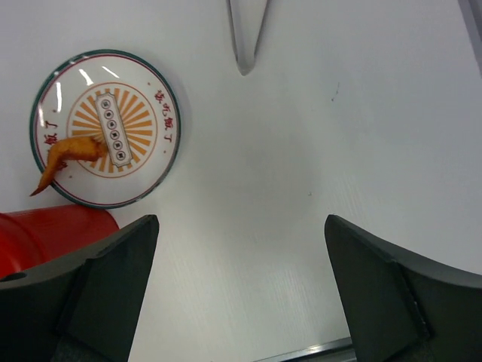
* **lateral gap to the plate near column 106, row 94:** 176 mm left
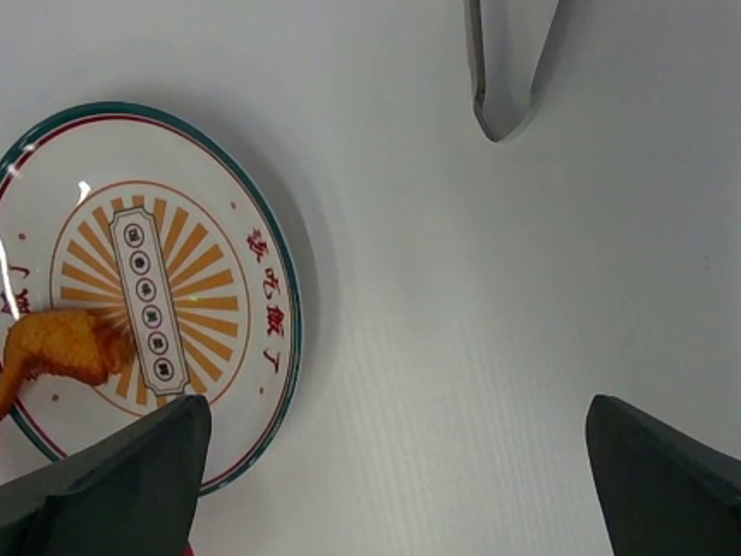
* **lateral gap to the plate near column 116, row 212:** 144 mm left
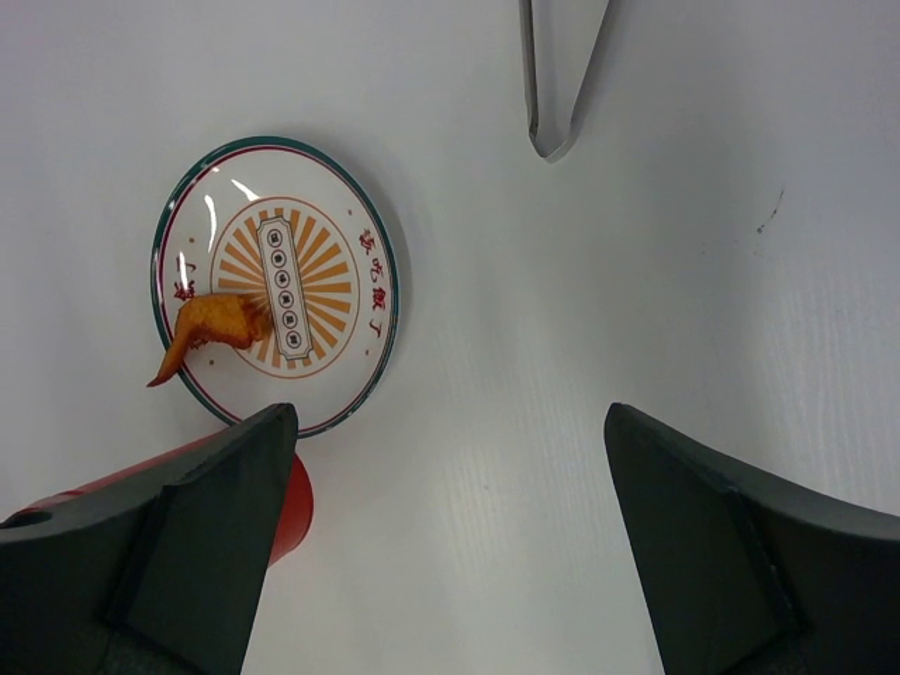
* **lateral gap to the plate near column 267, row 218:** 125 mm left
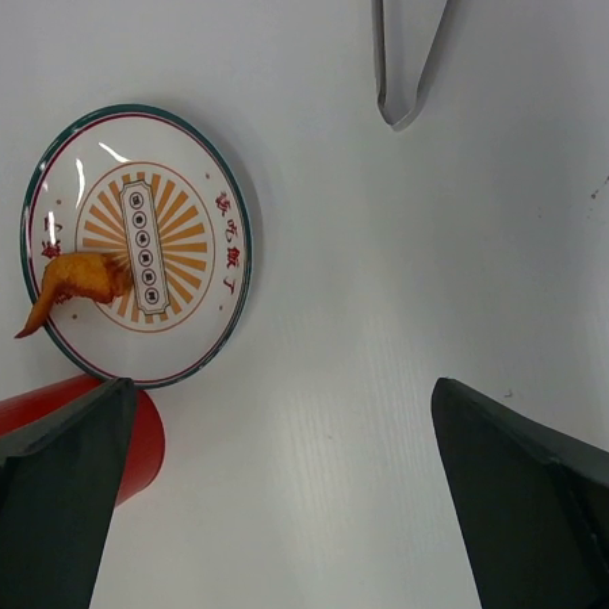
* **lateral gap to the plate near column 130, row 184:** 112 mm left
